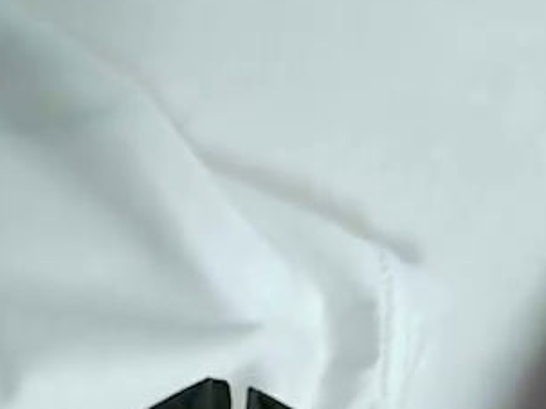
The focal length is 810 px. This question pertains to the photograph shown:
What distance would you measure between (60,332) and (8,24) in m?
0.084

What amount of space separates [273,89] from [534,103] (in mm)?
77

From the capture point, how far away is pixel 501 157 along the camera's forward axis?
9.49 inches

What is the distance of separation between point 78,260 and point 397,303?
9.2cm

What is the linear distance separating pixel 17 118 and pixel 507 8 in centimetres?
14.2

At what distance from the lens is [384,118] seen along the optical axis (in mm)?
237

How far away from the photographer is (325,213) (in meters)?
0.234

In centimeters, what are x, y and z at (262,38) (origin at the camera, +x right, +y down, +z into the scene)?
(-0.3, -4.6, 23.4)

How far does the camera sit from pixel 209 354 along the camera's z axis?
22.8 cm

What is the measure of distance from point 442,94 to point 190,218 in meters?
0.081

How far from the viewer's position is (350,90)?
23.6 centimetres

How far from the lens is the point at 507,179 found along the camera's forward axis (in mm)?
241

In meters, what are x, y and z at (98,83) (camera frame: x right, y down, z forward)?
(-0.048, -0.033, 0.228)

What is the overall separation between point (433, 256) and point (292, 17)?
0.079 metres

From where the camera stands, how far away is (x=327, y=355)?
23.2 centimetres

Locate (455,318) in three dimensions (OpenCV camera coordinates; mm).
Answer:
(54, 33, 237)

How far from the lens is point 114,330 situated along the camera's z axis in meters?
0.225

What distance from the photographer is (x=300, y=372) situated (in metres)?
0.230
